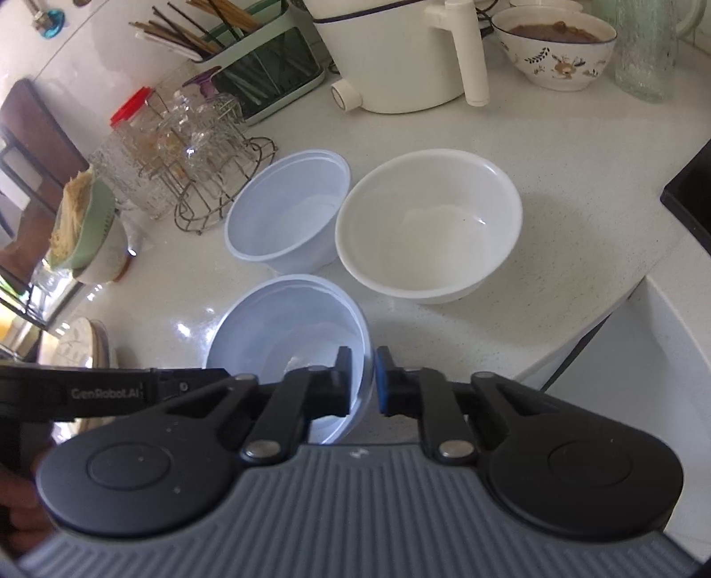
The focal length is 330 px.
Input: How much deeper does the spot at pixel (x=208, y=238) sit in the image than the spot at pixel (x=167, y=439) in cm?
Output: ~29.9 cm
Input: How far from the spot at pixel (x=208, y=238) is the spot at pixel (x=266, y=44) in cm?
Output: ~29.7 cm
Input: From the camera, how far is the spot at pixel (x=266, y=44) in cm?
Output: ~38.1 cm
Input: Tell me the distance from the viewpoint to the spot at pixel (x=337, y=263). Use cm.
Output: ~26.3 cm
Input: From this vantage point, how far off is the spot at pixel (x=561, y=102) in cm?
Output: ~27.3 cm
